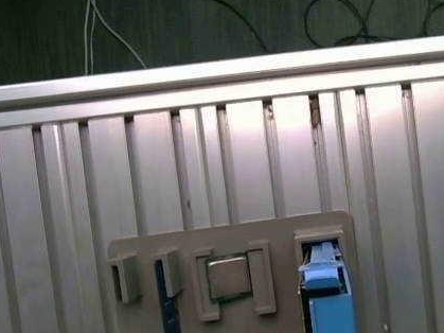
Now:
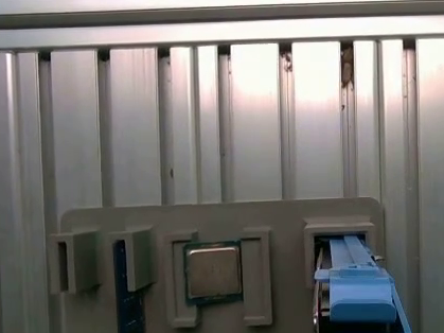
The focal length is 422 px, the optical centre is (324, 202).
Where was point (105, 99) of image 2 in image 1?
[132, 153]
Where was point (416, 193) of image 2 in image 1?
[376, 203]
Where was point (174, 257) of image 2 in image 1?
[198, 268]
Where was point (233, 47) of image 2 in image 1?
[228, 105]
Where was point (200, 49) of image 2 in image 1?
[203, 109]
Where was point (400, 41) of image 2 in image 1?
[352, 91]
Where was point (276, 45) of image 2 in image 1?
[260, 101]
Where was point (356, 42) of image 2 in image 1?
[320, 94]
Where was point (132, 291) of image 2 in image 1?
[170, 296]
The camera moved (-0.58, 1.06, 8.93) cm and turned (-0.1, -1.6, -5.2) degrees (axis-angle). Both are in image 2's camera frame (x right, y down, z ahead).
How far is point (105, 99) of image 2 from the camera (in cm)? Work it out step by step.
Same point in image 1: (132, 153)
Lens distortion: small
Corrected for the turn = (132, 153) rotated by (0.1, 1.6, 5.2) degrees = (151, 136)
Parallax in x = 151 - 105 = 46 px
Pixels from centre = 151 - 324 = -173 px
Depth = (focal length * move right - pixels from centre * move ahead) / parallax = (422 * (-0.58) - (-173) * 8.93) / 46 = (-244.76 - (-1544.89)) / 46 = 1300.13 / 46 = 28.3 cm
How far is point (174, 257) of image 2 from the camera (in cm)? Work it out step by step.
Same point in image 1: (198, 268)
Lens distortion: small
Corrected for the turn = (198, 268) rotated by (0.1, 1.6, 5.2) degrees = (205, 256)
Parallax in x = 205 - 174 = 31 px
Pixels from centre = 205 - 324 = -119 px
Depth = (focal length * move right - pixels from centre * move ahead) / parallax = (422 * (-0.58) - (-119) * 8.93) / 31 = (-244.76 - (-1062.67)) / 31 = 817.91 / 31 = 26.4 cm
